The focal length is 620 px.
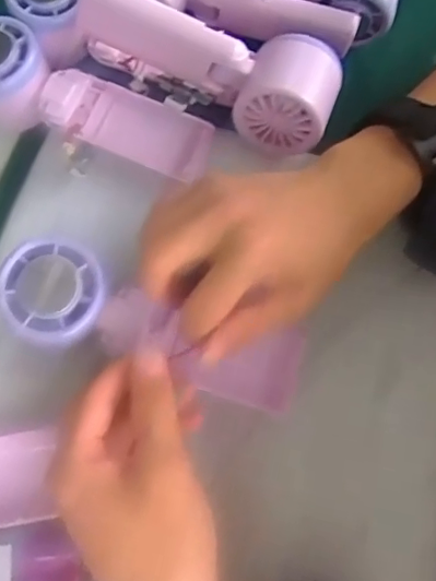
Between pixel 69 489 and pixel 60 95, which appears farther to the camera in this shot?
pixel 60 95

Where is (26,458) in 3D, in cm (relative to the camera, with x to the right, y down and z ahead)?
(-10.2, 8.8, 33.4)

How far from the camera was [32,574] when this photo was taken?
313 mm

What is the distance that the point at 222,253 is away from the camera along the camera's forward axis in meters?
0.296

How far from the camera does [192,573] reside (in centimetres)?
26.2

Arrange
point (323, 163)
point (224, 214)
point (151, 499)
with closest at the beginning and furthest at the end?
point (151, 499) < point (224, 214) < point (323, 163)

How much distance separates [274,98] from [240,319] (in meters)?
0.131

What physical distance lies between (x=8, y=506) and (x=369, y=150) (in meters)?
0.268

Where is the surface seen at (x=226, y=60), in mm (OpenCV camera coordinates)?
(5, -136, 352)

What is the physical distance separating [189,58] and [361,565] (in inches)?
11.50

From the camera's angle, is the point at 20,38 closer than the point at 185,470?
No

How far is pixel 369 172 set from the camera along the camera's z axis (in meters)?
0.322

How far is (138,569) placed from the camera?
10.21 inches

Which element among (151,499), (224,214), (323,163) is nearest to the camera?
(151,499)

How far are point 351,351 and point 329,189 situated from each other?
0.100 m

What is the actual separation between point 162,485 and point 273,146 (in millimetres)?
212

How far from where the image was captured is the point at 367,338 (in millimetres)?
370

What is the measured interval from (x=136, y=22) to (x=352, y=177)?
6.15 inches

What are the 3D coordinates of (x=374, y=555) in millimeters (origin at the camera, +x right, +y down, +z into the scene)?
(78, 133, 347)

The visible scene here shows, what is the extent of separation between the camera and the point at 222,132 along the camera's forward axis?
0.377 metres

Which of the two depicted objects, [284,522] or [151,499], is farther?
[284,522]

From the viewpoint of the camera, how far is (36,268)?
31.1 centimetres

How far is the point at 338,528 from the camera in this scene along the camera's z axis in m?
0.349
